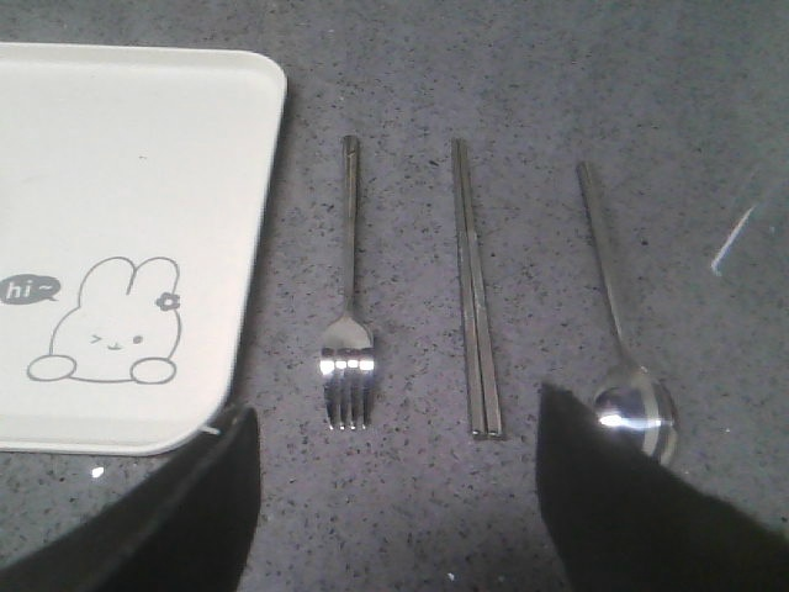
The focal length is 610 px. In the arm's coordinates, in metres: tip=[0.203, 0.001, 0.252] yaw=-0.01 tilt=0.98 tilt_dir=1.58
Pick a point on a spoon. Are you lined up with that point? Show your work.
Spoon: at (634, 406)
Where the gripper would land if lowered vertically: (416, 585)
Error right in the picture ≈ 0.099 m
Error up in the picture ≈ 0.072 m
Picture right, in the arm's axes = (cos(yaw), sin(yaw)) = (cos(-0.01), sin(-0.01)) = (1.000, -0.010)
Picture up, in the arm's axes = (-sin(yaw), cos(yaw)) = (0.010, 1.000)
Move = error right × picture right + error up × picture up = 0.099 × (1.000, -0.010) + 0.072 × (0.010, 1.000) = (0.100, 0.071) m
New position = tip + move = (0.203, 0.001) + (0.100, 0.071) = (0.303, 0.072) m
Distance to move = √(0.100² + 0.071²) = 0.123 m
Lined up (within 0.02 m)? 0.123 ≥ 0.02, so no
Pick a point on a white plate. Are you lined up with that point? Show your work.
White plate: at (138, 148)
Where the gripper would land if lowered vertically: (416, 585)
Error right in the picture ≈ -0.157 m
Error up in the picture ≈ 0.232 m
Picture right, in the arm's axes = (cos(yaw), sin(yaw)) = (cos(-0.01), sin(-0.01)) = (1.000, -0.010)
Picture up, in the arm's axes = (-sin(yaw), cos(yaw)) = (0.010, 1.000)
Move = error right × picture right + error up × picture up = -0.157 × (1.000, -0.010) + 0.232 × (0.010, 1.000) = (-0.155, 0.234) m
New position = tip + move = (0.203, 0.001) + (-0.155, 0.234) = (0.048, 0.235) m
Distance to move = √((-0.155)² + 0.234²) = 0.281 m
Lined up (within 0.02 m)? 0.281 ≥ 0.02, so no
